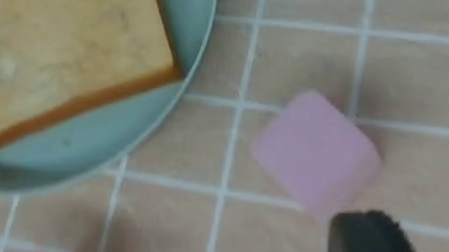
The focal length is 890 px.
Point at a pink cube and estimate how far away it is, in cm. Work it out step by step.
Location: (317, 153)
Endpoints: (278, 116), (355, 193)
Size in the image = √((355 − 278)² + (193 − 116)²) = 109 px
True size ≈ 4.3 cm
Distance = focal length × true size ÷ size in the image = 890 × 4.3 ÷ 109 = 35.1 cm
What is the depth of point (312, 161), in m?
0.340
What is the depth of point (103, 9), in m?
0.411
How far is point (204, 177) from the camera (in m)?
0.388
